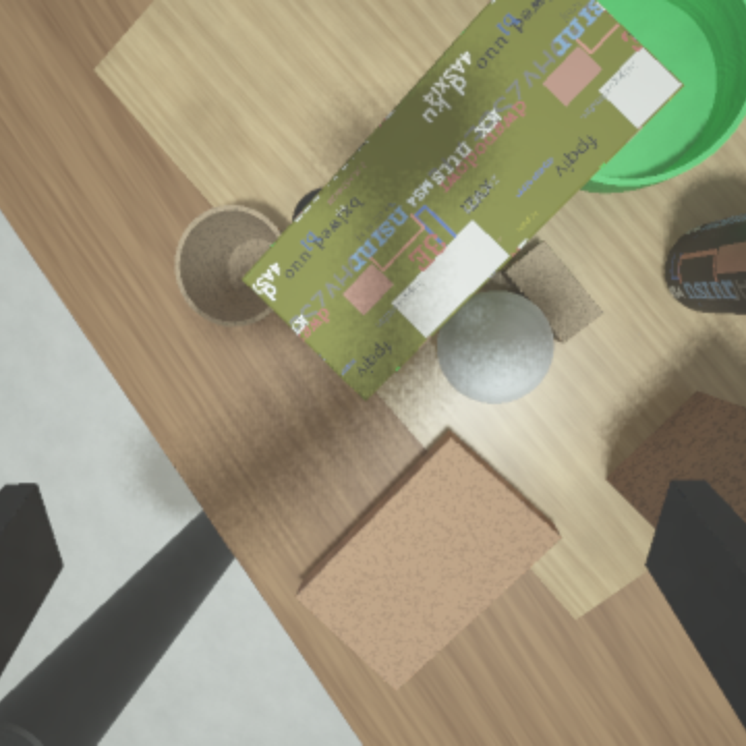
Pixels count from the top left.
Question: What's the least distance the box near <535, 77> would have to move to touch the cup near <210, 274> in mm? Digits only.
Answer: 25

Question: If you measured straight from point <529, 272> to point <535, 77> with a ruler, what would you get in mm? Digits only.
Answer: 204

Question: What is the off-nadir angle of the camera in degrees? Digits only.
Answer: 9

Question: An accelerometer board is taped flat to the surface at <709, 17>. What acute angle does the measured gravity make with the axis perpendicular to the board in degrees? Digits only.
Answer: 84

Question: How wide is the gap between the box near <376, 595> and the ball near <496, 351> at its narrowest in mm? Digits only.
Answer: 29

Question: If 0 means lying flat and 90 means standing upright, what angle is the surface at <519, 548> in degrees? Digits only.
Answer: 0

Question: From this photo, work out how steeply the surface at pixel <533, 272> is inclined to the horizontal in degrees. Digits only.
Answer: 0

